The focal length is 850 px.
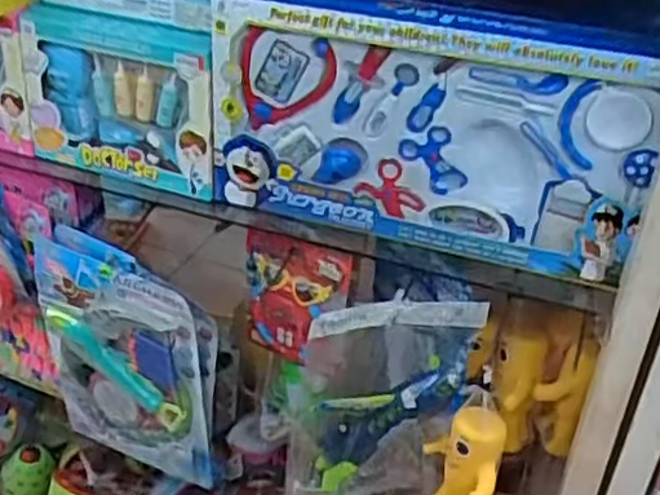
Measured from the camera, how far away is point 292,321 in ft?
4.07

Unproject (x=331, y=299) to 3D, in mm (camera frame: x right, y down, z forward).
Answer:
(2, 72, 1190)

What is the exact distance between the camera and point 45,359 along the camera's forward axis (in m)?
1.41

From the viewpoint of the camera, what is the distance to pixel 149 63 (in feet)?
3.35

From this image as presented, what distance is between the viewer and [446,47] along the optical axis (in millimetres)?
886

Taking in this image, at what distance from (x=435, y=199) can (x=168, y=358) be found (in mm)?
466

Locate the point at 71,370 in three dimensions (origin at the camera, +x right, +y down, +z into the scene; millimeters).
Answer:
(-400, 190, 1300)

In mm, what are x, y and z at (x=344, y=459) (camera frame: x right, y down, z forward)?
(20, 294, 1181)

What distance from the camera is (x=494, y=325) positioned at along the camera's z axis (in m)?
1.16

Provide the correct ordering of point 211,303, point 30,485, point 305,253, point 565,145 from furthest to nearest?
point 211,303
point 30,485
point 305,253
point 565,145

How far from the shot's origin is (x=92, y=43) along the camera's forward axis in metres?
1.04

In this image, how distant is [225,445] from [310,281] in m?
0.61

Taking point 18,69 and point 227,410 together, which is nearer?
point 18,69

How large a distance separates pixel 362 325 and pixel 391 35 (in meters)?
0.36

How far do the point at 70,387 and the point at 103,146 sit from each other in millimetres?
429

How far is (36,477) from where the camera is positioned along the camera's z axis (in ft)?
5.24

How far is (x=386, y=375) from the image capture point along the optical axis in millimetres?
1297

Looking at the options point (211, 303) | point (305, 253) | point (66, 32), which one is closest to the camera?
point (66, 32)

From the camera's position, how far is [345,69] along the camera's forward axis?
0.95m

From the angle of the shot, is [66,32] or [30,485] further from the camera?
[30,485]

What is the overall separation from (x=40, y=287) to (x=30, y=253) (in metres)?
0.05

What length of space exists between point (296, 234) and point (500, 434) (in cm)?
35.5

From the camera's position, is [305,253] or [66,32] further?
[305,253]
